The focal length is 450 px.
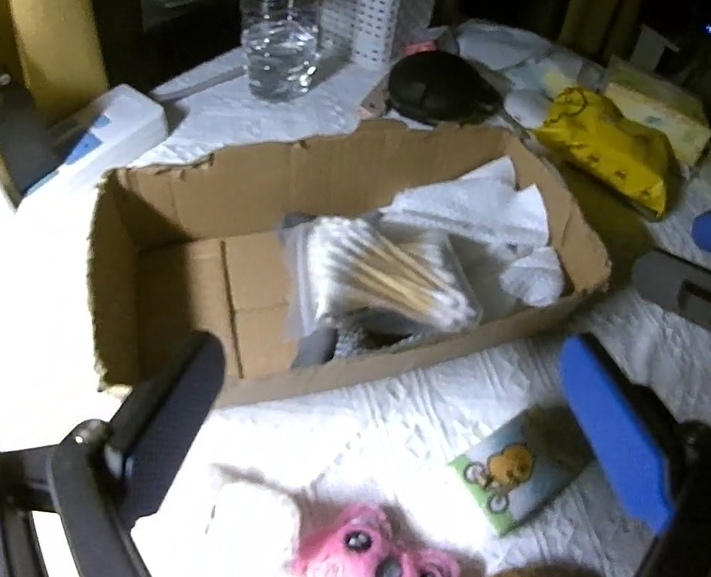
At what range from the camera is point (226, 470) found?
210 millimetres

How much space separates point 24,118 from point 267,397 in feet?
0.766

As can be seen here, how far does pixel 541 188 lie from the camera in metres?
0.265

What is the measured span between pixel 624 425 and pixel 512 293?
0.156 metres

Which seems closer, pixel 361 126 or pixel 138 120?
pixel 361 126

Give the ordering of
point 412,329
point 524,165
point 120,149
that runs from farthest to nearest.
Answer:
1. point 120,149
2. point 524,165
3. point 412,329

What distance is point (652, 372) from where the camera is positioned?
259mm

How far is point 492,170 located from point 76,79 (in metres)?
0.330

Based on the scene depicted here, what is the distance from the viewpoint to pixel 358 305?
0.197 m

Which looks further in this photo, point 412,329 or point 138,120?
point 138,120

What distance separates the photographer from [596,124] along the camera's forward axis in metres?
0.321

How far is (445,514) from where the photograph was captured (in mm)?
209

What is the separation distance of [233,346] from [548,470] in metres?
0.177

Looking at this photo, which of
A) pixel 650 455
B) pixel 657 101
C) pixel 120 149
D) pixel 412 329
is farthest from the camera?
pixel 657 101

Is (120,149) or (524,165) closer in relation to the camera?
(524,165)

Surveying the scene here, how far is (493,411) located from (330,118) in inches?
10.60

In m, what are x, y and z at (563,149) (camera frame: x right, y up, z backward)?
(0.177, 0.115, -0.343)

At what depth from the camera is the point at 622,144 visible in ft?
1.036

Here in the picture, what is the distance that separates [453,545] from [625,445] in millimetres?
157

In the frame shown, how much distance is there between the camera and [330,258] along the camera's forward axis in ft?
0.670

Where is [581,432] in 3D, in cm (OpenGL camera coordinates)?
(13.1, -9.1, -23.6)

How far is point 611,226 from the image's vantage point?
33.2 cm

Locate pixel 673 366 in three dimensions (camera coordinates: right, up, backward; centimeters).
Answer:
(22.3, -6.6, -26.2)
